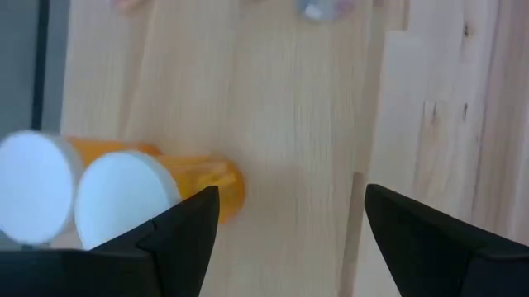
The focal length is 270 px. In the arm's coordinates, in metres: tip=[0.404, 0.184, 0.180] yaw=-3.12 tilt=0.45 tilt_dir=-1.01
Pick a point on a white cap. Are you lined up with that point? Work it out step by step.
White cap: pixel (127, 192)
Where the gripper would land: (303, 188)
Error right in the picture ≈ -0.050 m
Error up in the picture ≈ 0.004 m
Picture right, in the arm's axes = (cos(yaw), sin(yaw)) = (cos(-3.12), sin(-3.12)) = (-1.000, -0.022)
Picture up, in the arm's axes = (-sin(yaw), cos(yaw)) = (0.022, -1.000)
Move = error right * picture right + error up * picture up = -0.050 * (-1.000, -0.022) + 0.004 * (0.022, -1.000) = (0.050, -0.003) m
Target = tip + move = (0.404, 0.184) + (0.050, -0.003) = (0.454, 0.181) m
Length of the move = sqrt(0.050^2 + (-0.003)^2) = 0.050 m
Lined up (within 0.02 m)? 0.050 >= 0.02, so no
